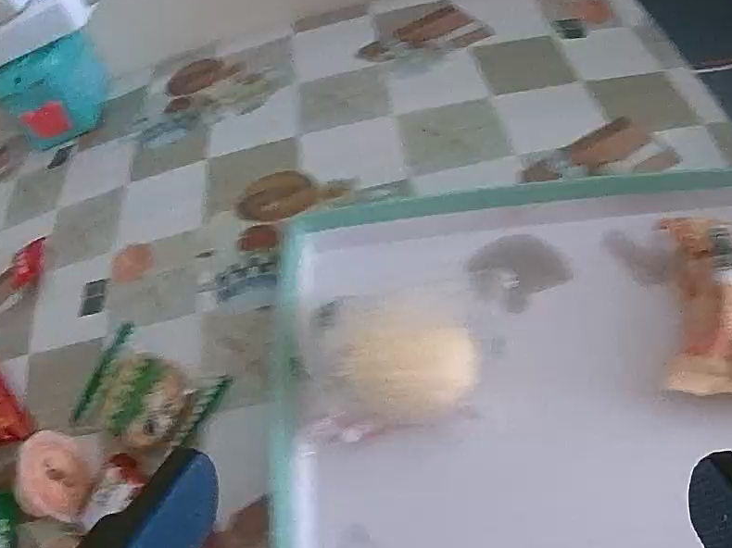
Q1. I'm wondering whether the pale round pastry near column 410, row 370 is less wide than 12 centimeters. Answer in JSON.
A1. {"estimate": true}

